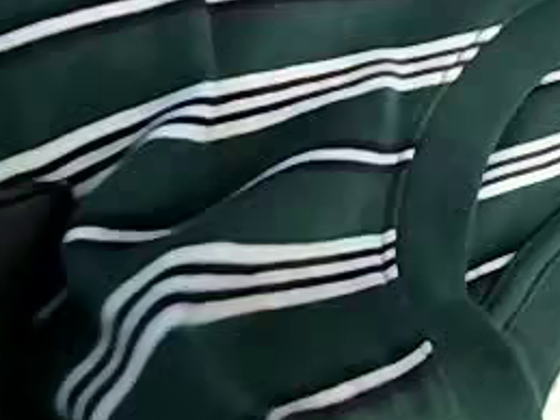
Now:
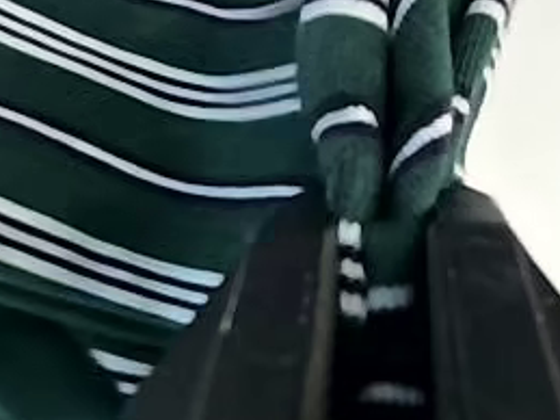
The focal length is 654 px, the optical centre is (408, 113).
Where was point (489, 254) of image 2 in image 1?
on the gripper
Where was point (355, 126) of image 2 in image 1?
moved
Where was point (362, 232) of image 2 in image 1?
moved
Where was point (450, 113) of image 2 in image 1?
moved
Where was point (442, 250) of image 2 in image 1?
on the gripper
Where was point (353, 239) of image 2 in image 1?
moved
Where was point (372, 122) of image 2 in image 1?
moved
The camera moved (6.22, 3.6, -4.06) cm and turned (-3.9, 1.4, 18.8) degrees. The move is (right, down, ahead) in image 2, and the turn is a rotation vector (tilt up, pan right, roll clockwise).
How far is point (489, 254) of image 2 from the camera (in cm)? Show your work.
Same point in image 1: it moves with the camera, so can't triangulate
Estimated depth ≈ 7.1 cm
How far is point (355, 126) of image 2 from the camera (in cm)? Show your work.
Same point in image 1: it moved, so can't triangulate
Estimated depth ≈ 8.4 cm
